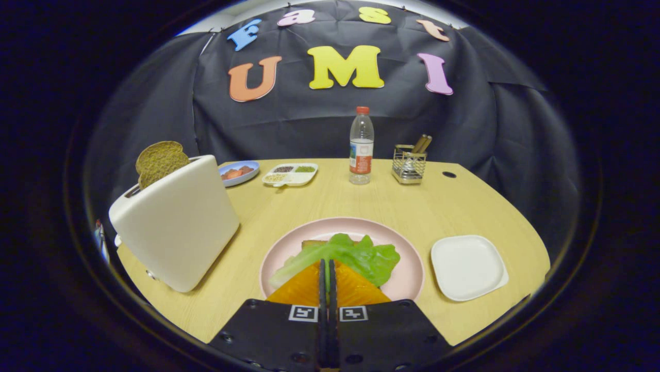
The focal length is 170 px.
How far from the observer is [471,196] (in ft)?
1.19

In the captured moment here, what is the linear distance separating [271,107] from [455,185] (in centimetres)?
86.5

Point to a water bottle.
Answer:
[361,147]

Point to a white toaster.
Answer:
(178, 225)

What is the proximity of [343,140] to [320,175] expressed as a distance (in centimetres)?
32.4

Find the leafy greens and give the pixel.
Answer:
(361, 254)

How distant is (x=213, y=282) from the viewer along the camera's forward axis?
15.8cm

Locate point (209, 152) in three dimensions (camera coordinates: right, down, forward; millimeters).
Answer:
(-749, -257, 751)

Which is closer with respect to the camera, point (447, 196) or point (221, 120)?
point (447, 196)

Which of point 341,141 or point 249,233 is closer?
point 249,233

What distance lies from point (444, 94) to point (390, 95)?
12.10 inches

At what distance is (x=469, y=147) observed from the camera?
2.135ft

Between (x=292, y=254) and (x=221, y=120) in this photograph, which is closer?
(x=292, y=254)

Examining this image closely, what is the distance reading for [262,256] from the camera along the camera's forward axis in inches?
8.99

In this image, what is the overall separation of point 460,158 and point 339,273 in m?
0.94

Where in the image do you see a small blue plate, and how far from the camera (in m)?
[238,172], 0.512 m

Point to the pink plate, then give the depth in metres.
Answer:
[407, 281], 0.167 metres

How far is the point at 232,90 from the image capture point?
599 millimetres

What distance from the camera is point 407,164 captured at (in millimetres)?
430

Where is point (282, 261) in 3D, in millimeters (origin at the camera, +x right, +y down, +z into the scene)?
(-73, 115, 205)

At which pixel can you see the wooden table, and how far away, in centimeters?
(309, 202), 38.3 centimeters

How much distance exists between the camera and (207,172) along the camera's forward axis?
0.652 feet

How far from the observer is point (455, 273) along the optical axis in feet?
0.53
